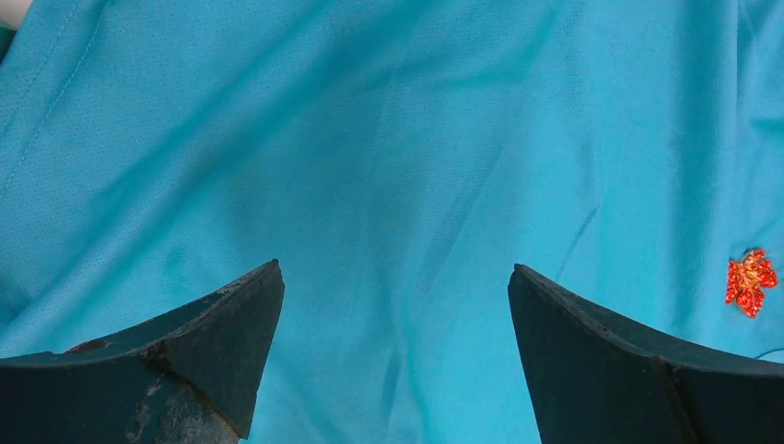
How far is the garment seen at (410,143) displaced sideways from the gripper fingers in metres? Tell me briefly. Estimate: 0.006 m to the right.
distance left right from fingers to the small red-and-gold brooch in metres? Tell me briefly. Probably 0.240 m to the right.
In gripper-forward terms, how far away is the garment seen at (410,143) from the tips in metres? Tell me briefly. The garment seen at (410,143): 0.073 m.
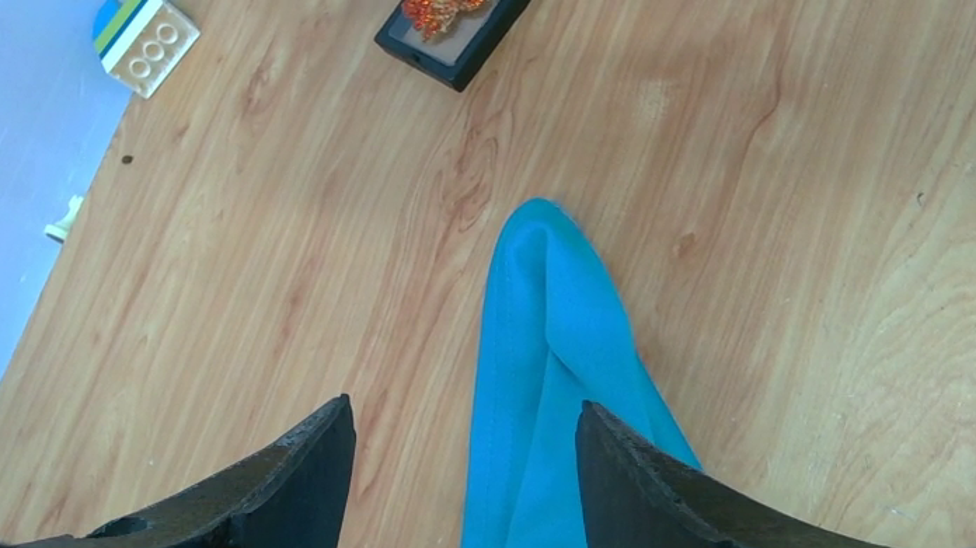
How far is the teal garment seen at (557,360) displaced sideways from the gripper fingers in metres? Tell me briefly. Estimate: 0.031 m to the right.
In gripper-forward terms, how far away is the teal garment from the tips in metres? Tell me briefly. The teal garment: 0.048 m.
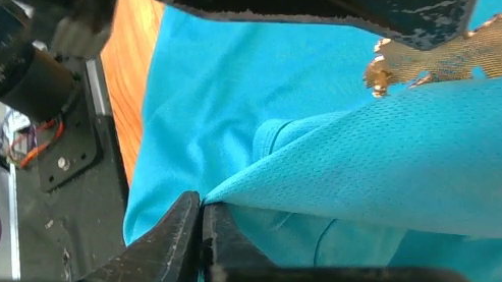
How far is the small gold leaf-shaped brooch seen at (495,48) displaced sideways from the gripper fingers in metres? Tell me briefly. Estimate: 0.079 m to the right.
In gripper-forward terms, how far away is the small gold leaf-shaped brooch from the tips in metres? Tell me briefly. The small gold leaf-shaped brooch: 0.013 m.
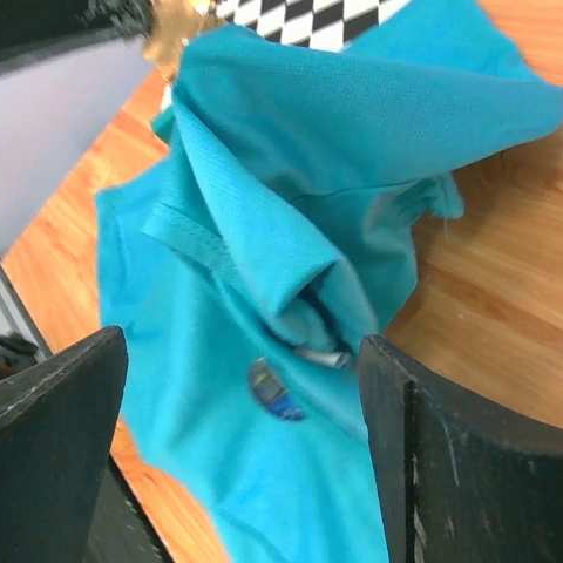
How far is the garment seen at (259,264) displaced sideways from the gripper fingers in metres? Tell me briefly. Estimate: 0.006 m to the right.
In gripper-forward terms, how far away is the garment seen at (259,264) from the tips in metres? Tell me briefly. The garment seen at (259,264): 0.027 m.
